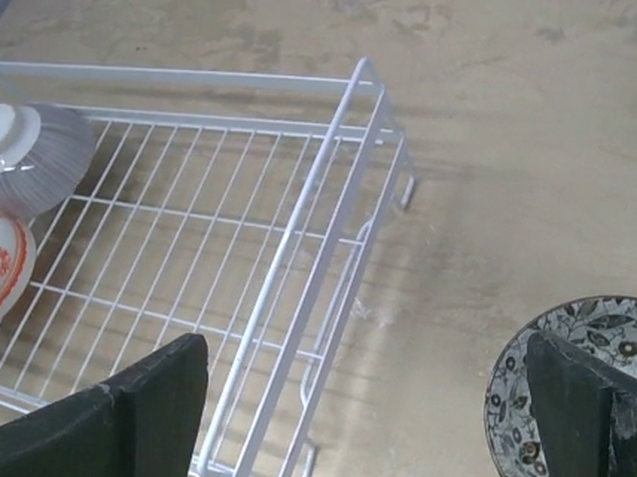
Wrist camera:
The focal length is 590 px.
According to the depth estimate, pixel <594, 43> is 0.47m from the camera.
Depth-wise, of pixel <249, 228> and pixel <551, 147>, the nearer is pixel <551, 147>.
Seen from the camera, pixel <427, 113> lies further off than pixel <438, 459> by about 0.13m.
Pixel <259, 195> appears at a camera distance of 0.52m.
